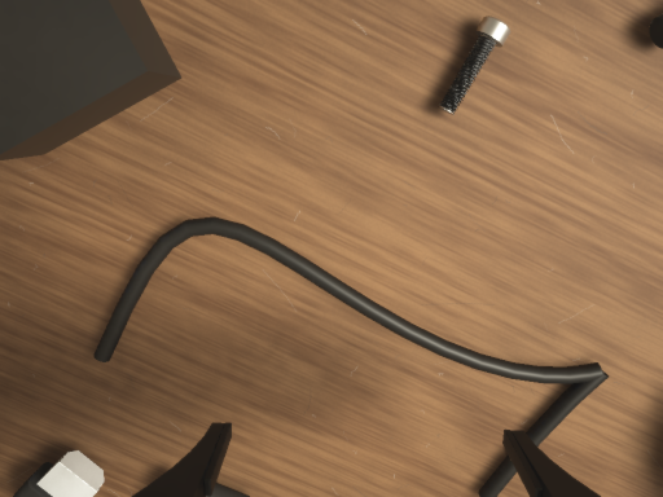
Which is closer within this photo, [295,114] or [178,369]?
[295,114]

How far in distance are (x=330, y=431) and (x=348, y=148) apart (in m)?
0.108

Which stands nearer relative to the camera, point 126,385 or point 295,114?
point 295,114

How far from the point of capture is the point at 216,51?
0.162 meters

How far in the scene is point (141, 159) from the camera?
6.76 inches

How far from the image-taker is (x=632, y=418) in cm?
18.9

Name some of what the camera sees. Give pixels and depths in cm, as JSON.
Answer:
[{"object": "bolt", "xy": [475, 61], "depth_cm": 15.3}, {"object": "plug", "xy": [64, 478], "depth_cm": 19.2}, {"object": "block", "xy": [73, 69], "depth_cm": 13.7}]

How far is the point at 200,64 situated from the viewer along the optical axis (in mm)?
163

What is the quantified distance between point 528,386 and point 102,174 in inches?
6.70

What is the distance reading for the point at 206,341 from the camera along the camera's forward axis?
0.188 meters

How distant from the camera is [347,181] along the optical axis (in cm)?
17.1

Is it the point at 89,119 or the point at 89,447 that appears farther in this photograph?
the point at 89,447

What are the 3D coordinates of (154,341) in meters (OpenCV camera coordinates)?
(-0.066, 0.035, 0.189)

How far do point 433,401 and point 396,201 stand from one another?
0.078m

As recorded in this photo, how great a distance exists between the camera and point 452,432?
0.636 feet

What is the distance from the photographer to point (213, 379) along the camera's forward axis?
0.631 ft

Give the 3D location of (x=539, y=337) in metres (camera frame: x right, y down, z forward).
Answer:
(0.075, 0.032, 0.182)

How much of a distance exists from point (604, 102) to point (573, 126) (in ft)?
0.037
